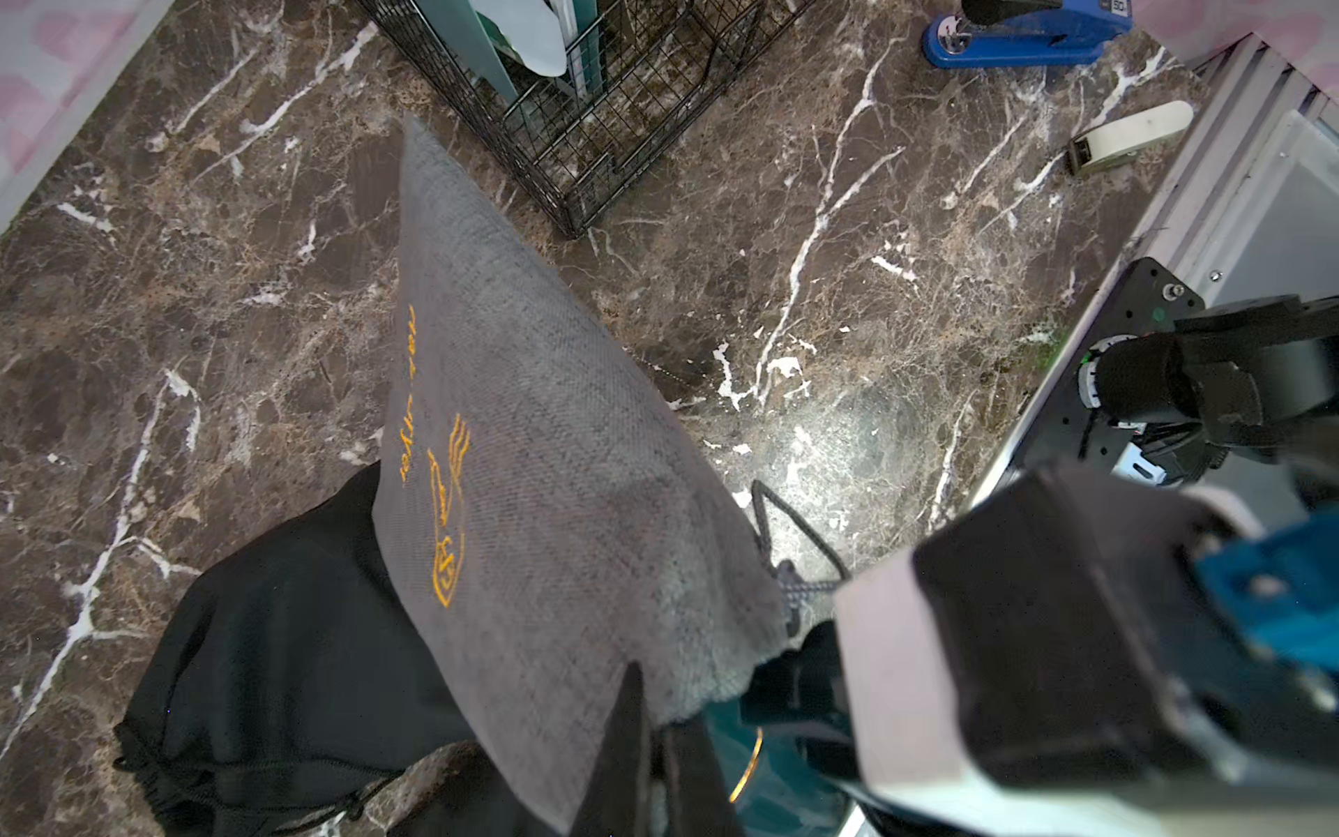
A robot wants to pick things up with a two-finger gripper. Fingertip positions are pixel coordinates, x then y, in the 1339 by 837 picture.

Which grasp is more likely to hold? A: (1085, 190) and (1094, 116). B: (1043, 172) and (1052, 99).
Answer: A

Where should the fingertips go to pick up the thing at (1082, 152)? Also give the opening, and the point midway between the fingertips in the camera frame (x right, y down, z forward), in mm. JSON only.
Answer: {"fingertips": [[1106, 117], [1118, 176]], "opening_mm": 46, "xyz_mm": [375, -206, 382]}

